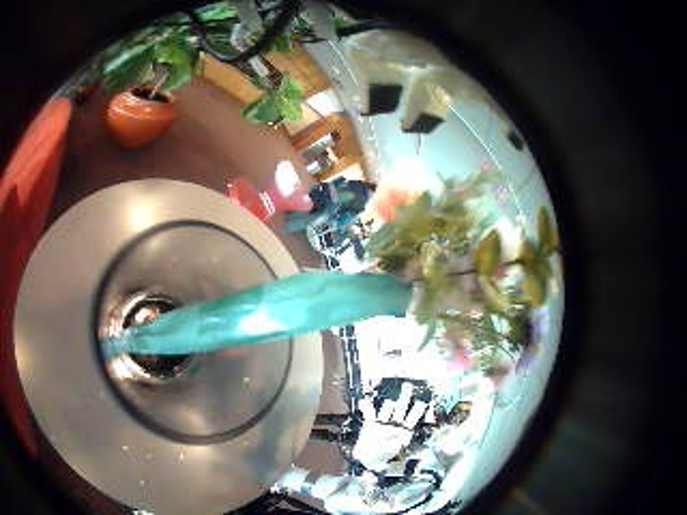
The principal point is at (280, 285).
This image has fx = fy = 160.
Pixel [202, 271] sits 34 centimetres from the camera.
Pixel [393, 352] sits 253 centimetres from the camera.
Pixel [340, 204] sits 207 centimetres from the camera.
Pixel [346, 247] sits 296 centimetres from the camera.
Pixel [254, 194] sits 125 centimetres from the camera.
